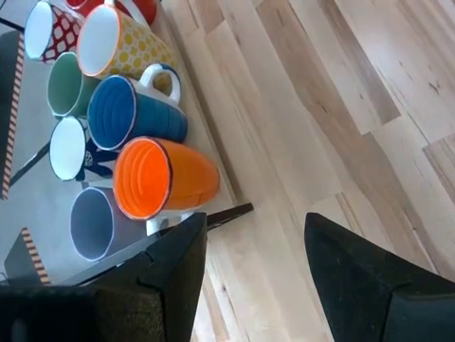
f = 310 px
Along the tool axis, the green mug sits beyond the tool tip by 34 centimeters.
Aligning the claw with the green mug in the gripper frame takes 24 centimeters to the left and 3 centimeters up.
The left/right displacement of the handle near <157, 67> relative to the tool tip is 10 centimeters to the left.
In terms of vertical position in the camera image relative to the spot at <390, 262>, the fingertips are further up.
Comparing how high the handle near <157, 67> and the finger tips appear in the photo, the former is higher.
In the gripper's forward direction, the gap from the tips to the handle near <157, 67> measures 27 centimeters.
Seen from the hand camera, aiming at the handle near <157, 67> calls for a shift up.
